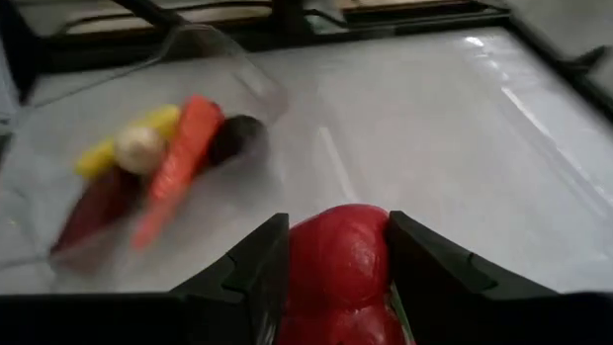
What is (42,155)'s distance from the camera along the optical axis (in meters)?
0.336

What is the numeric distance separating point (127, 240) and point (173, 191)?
0.238 ft

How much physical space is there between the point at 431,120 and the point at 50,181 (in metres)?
0.421

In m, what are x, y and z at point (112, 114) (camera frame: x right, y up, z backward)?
(-0.230, 0.069, -0.375)

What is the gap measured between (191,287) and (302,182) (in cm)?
26.8

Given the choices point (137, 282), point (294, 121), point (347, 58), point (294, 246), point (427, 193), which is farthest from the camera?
point (347, 58)

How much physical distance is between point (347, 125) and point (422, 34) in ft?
0.791

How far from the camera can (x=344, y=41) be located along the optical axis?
477mm

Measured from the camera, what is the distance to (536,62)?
0.463m

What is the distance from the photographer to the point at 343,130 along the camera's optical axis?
0.372 meters

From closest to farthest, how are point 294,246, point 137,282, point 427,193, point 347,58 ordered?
point 294,246 < point 137,282 < point 427,193 < point 347,58

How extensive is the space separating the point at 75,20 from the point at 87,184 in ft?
0.928

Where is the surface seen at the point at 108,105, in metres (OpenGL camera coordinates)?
(-0.240, 0.081, -0.384)

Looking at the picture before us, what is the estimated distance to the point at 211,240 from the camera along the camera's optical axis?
0.287 meters

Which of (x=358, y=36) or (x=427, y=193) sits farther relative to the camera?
(x=358, y=36)

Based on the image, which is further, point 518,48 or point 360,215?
point 518,48

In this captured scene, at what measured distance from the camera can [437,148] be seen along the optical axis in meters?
0.360

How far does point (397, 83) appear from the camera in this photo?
426 mm

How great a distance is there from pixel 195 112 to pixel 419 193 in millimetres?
230

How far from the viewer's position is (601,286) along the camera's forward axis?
27.3 centimetres

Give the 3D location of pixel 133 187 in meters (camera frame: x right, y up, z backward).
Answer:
(-0.161, -0.014, -0.296)

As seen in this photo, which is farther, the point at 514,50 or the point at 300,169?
the point at 514,50

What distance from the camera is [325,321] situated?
8.5cm
